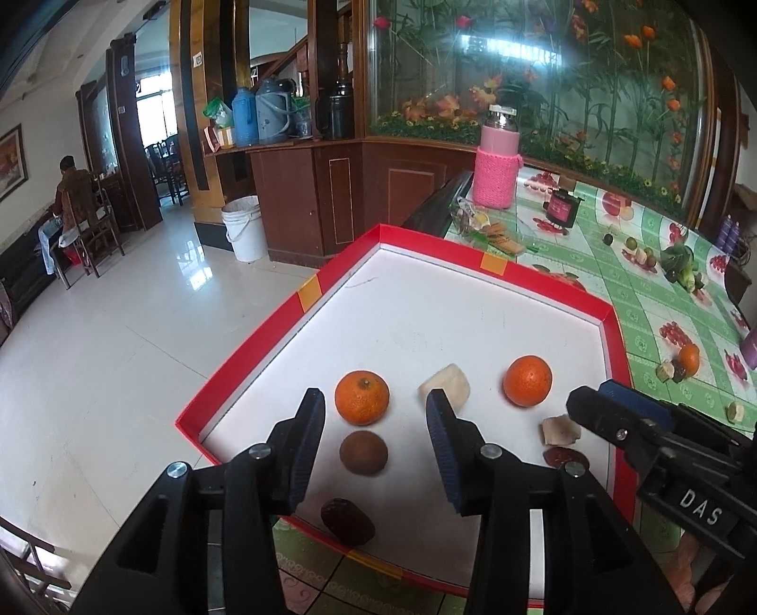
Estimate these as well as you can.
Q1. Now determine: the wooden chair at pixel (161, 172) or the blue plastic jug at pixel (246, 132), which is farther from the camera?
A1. the wooden chair

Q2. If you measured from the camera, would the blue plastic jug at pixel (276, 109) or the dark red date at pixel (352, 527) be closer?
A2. the dark red date

